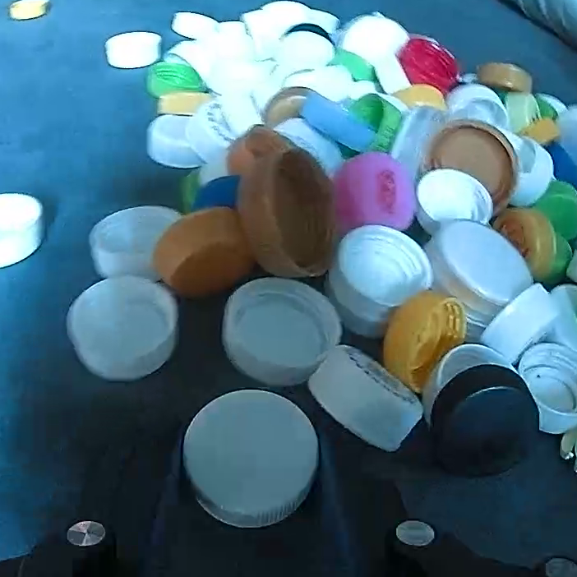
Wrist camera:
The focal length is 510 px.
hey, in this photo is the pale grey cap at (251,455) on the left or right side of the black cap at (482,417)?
Left

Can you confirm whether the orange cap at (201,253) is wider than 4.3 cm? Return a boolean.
False

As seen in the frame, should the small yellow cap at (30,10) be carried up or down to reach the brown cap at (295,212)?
Down

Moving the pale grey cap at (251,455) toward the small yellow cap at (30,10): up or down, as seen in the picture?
Up

